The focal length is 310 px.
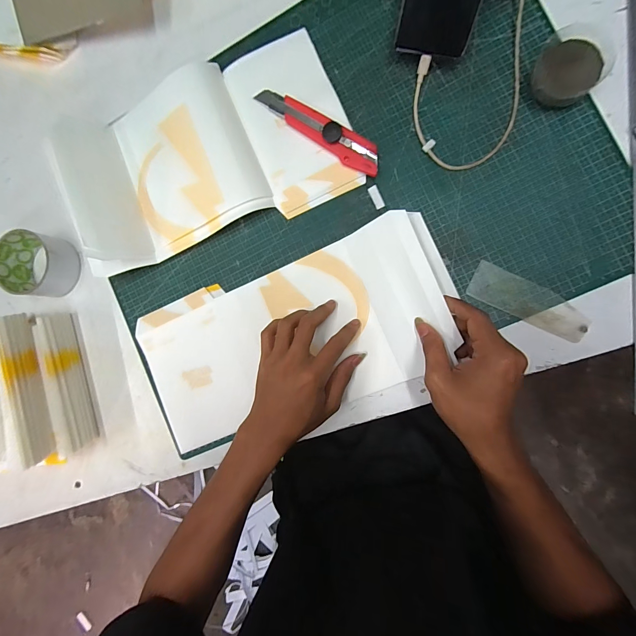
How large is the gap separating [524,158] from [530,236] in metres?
0.08

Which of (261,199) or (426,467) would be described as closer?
(261,199)

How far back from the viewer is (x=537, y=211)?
33.8 centimetres

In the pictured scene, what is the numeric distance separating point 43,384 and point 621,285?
665 millimetres

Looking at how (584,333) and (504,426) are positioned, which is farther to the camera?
(584,333)

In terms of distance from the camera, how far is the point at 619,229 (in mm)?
324

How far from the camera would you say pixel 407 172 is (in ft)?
1.18

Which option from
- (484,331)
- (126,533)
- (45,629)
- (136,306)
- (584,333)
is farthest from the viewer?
(45,629)

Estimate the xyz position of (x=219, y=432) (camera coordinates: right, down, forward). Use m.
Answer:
(-0.123, 0.143, 0.391)

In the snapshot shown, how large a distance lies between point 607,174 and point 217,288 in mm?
447

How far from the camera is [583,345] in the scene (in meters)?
0.33

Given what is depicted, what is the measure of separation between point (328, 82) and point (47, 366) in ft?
1.58

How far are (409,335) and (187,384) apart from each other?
27.4 cm

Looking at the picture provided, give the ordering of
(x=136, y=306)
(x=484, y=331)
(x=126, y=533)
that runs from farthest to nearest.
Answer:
(x=126, y=533) → (x=136, y=306) → (x=484, y=331)

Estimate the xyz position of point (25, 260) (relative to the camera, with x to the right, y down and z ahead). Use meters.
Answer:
(-0.402, -0.079, 0.432)

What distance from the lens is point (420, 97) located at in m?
0.36

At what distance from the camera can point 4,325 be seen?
0.36 metres

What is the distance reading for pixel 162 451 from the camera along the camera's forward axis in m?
0.41

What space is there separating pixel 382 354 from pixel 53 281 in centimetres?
43.4

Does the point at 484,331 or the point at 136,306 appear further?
the point at 136,306

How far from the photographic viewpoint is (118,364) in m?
0.43

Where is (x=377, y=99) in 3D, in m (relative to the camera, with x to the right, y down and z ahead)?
(0.070, -0.255, 0.367)

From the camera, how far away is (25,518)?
450mm
